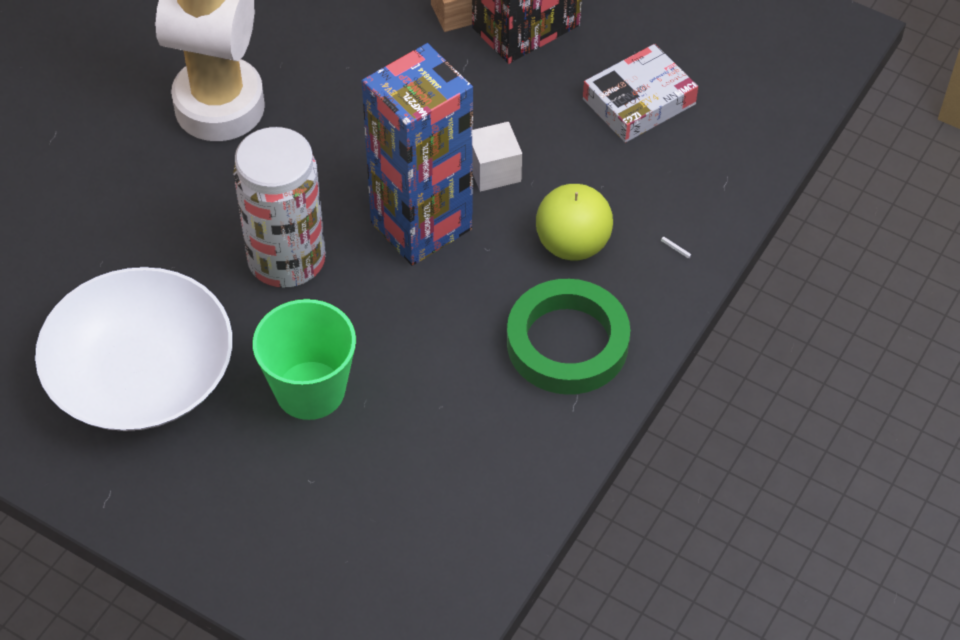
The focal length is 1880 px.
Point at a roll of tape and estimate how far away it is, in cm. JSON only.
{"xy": [564, 372], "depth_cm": 165.5}
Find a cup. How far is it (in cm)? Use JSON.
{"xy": [306, 355], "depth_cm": 167.7}
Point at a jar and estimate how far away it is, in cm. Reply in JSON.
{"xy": [279, 206], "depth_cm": 163.1}
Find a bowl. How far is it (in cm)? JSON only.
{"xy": [134, 348], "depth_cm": 169.0}
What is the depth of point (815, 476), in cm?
258.7
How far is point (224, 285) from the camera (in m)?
1.736
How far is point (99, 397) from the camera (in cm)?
166.0
